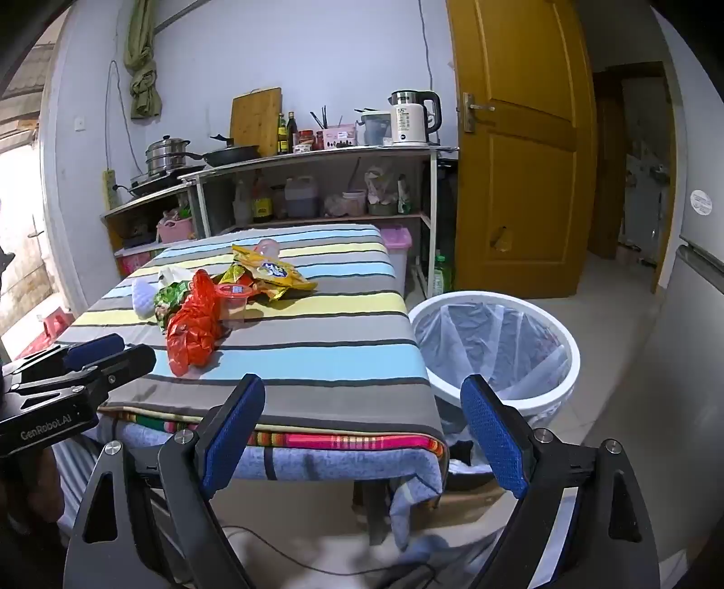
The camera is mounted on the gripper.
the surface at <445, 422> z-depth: 264 mm
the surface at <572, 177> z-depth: 960 mm
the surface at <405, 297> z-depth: 1370 mm
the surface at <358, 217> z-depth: 1316 mm
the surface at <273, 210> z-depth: 1356 mm
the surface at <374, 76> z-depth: 1106 mm
